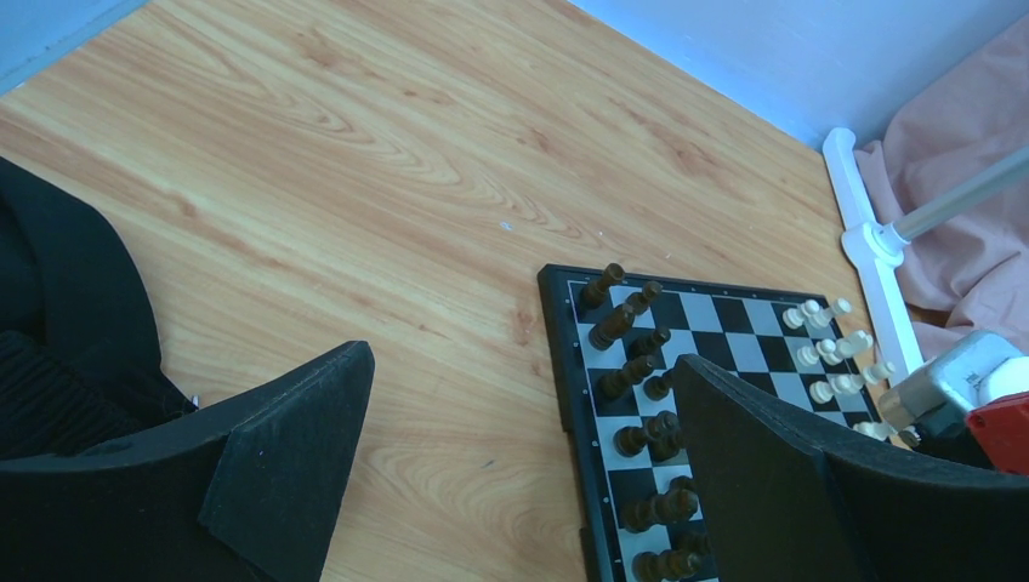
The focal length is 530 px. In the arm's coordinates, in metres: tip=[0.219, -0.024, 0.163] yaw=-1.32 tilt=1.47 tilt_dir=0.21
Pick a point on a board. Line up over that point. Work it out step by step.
Board: pixel (723, 318)
Going straight down, the gripper lands at: (405, 487)
Gap right in the image ~ 0.220 m
Gap up in the image ~ 0.147 m
Image right, in the arm's axes = (cos(yaw), sin(yaw)) = (cos(-1.32), sin(-1.32)) = (0.248, -0.969)
Image up, in the arm's axes = (-sin(yaw), cos(yaw)) = (0.969, 0.248)
Move = gap right * image right + gap up * image up = 0.220 * (0.248, -0.969) + 0.147 * (0.969, 0.248) = (0.197, -0.177) m
Target = tip + move = (0.219, -0.024) + (0.197, -0.177) = (0.416, -0.201) m
Length of the move = sqrt(0.197**2 + (-0.177)**2) = 0.265 m
Lined up already (within 0.02 m)? 0.265 >= 0.02, so no
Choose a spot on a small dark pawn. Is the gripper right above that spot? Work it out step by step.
Small dark pawn: pixel (648, 340)
Going straight down, the gripper lands at: (405, 487)
Gap right in the image ~ 0.136 m
Gap up in the image ~ 0.100 m
Image right, in the arm's axes = (cos(yaw), sin(yaw)) = (cos(-1.32), sin(-1.32)) = (0.248, -0.969)
Image up, in the arm's axes = (-sin(yaw), cos(yaw)) = (0.969, 0.248)
Move = gap right * image right + gap up * image up = 0.136 * (0.248, -0.969) + 0.100 * (0.969, 0.248) = (0.131, -0.107) m
Target = tip + move = (0.219, -0.024) + (0.131, -0.107) = (0.350, -0.131) m
Length of the move = sqrt(0.131**2 + (-0.107)**2) = 0.169 m
Lined up (within 0.02 m)? 0.169 >= 0.02, so no
